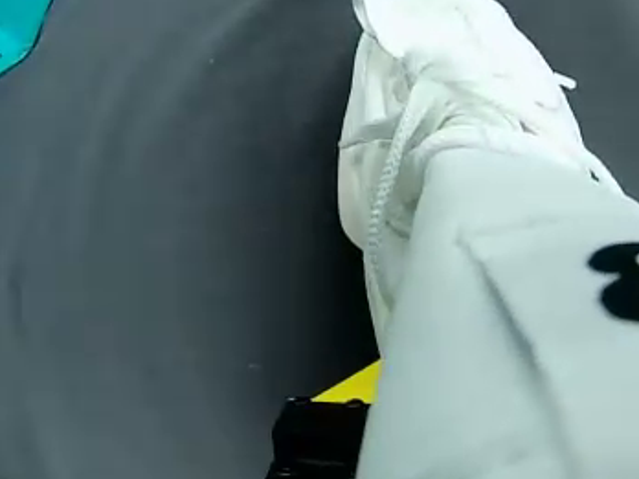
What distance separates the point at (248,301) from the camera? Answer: Looks like 0.180 m.
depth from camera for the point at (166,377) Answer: The depth is 0.182 m.
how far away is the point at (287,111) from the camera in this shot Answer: 0.189 m or so.
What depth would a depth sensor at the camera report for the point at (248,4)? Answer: Maybe 0.203 m.
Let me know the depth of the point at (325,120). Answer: The depth is 0.185 m.
